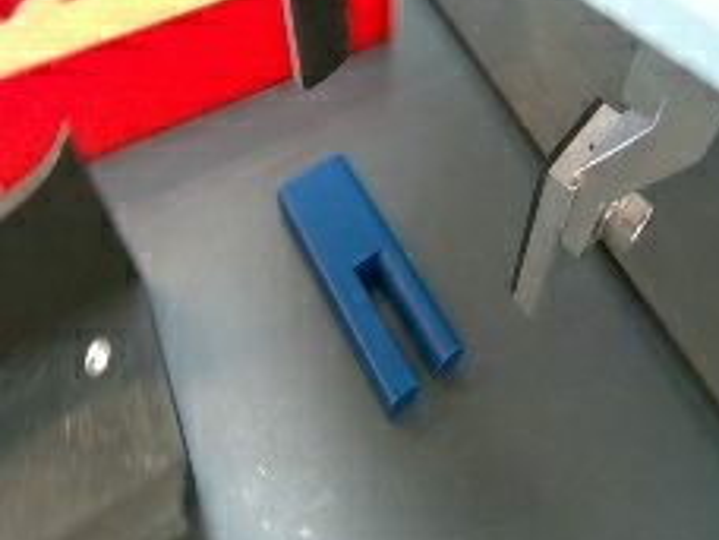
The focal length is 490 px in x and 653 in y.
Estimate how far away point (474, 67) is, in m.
0.309
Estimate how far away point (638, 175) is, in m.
0.096
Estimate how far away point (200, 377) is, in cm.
21.4
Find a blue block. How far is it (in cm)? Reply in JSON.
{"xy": [345, 241], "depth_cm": 22.9}
